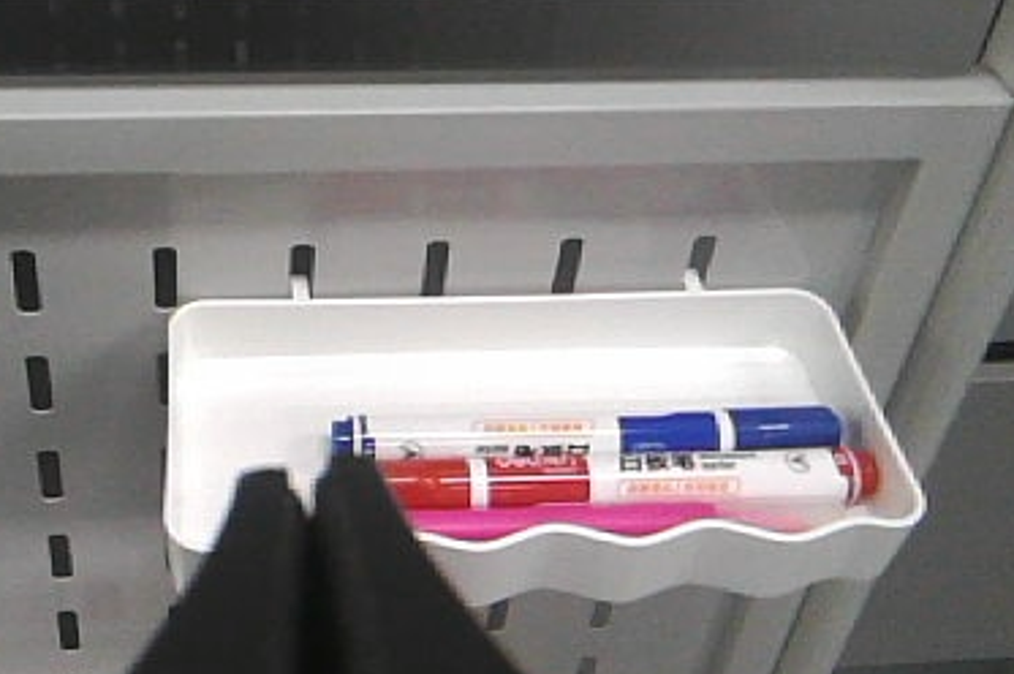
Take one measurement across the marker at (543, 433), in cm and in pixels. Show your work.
Real size: about 14.5 cm
Edge pixels: (332, 438), (843, 428)
Apparent size = sqrt((843 - 332)^2 + (438 - 428)^2) = 511 px
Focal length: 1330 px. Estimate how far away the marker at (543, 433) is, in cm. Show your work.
Depth = focal length * real size / apparent size = 1330 * 14.5 / 511 = 37.7 cm
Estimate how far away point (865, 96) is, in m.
0.363
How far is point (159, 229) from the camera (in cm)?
37.4
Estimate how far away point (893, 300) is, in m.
0.409
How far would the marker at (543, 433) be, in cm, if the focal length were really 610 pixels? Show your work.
Depth = focal length * real size / apparent size = 610 * 14.5 / 511 = 17.3 cm
